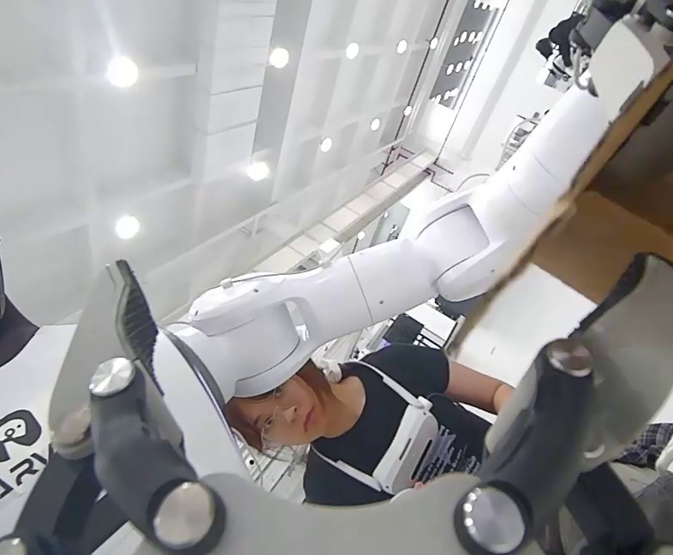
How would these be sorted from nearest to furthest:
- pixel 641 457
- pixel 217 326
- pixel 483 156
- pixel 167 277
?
pixel 217 326
pixel 641 457
pixel 167 277
pixel 483 156

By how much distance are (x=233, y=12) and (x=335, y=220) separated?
12.266 ft

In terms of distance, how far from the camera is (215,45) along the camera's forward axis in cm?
393.8

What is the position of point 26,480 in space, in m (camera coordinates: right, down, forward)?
(-0.189, 0.123, 0.256)

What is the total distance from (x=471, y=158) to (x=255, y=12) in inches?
171.37

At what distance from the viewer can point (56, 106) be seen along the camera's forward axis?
11.207 feet

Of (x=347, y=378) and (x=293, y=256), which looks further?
(x=293, y=256)

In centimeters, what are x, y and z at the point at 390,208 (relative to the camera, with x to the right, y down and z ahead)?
(84.7, -118.8, 713.7)

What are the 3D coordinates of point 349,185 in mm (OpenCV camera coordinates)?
(138, -1603, 7155)

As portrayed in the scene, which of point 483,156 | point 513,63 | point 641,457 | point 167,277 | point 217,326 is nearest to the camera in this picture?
point 217,326

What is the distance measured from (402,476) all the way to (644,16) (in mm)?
752

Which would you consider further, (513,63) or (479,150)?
(479,150)

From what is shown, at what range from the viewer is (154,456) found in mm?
72

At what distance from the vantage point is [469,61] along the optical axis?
21.183 ft

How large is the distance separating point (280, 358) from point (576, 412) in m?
0.427

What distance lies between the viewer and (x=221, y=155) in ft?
15.630

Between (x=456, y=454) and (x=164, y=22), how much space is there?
438.3 cm

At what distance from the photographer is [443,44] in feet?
21.659

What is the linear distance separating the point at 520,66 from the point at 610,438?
24.017ft

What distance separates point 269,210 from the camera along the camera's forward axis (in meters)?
5.908

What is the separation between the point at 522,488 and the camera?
6.7cm

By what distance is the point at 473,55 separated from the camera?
639.4cm

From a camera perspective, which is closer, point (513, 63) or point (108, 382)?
point (108, 382)
